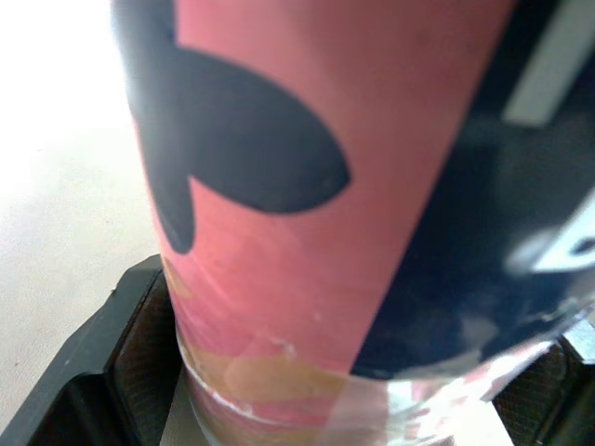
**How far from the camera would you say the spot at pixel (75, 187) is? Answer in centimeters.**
12.1 centimeters.

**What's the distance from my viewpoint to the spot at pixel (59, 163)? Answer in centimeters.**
12.8 centimeters.

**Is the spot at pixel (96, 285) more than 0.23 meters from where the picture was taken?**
No.

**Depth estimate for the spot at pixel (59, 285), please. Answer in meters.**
0.098 meters.

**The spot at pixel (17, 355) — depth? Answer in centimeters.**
8.3 centimeters.

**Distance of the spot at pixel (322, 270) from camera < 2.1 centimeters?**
No.

